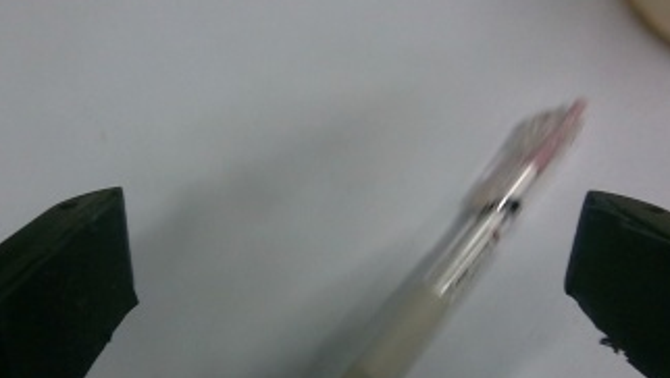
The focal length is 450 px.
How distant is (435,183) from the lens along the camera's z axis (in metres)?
0.163

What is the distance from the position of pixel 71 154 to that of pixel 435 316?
0.460 ft

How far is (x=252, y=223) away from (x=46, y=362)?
3.69 inches

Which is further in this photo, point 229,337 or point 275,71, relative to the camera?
point 275,71

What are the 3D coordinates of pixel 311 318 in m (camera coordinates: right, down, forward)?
(-0.008, 0.041, 0.141)

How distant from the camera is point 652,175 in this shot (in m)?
0.169

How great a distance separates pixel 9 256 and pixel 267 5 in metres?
0.163

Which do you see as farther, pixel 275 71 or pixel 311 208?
pixel 275 71

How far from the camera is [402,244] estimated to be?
0.502 feet

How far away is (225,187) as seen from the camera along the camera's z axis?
0.519ft

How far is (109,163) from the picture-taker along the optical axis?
0.160 metres

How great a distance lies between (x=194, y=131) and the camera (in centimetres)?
16.7

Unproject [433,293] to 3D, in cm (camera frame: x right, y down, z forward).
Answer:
(3.1, 3.4, 14.7)

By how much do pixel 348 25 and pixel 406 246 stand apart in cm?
9.9

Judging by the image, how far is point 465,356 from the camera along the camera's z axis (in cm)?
13.9

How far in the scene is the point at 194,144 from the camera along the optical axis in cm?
16.5

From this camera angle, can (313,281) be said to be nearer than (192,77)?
Yes

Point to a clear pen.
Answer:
(448,271)
